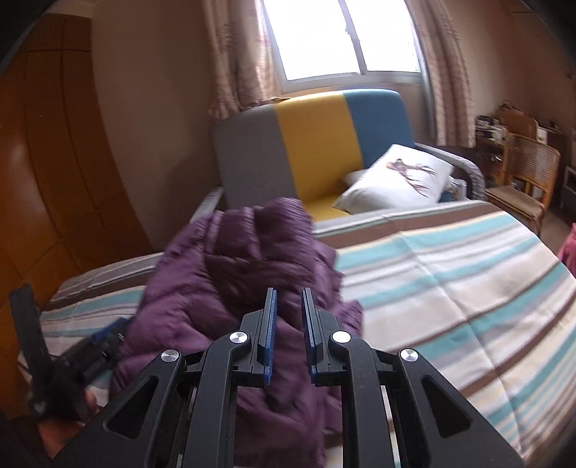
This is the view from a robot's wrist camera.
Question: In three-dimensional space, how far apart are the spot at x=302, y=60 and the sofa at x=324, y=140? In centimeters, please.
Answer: About 68.7 centimeters.

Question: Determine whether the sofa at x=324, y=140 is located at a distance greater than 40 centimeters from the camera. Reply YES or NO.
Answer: YES.

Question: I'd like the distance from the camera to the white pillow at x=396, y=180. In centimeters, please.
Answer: About 71.4 centimeters.

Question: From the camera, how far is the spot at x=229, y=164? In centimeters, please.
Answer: About 108.0 centimeters.

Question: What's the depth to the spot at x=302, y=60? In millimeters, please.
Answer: About 1110 millimeters.

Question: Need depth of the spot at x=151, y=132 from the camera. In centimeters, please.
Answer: About 121.3 centimeters.

